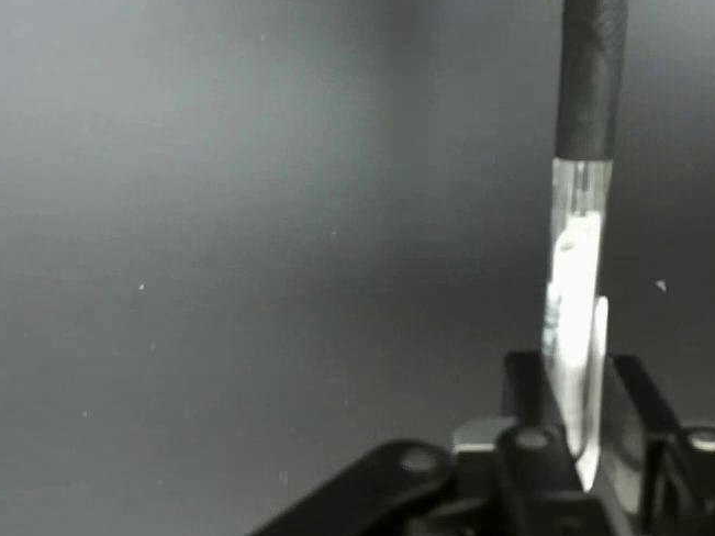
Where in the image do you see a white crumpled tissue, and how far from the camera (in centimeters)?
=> The camera can't see the white crumpled tissue from here.
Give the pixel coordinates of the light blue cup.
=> There isn't a light blue cup in this view.
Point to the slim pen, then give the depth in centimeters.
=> (585, 187), 14.8 centimeters
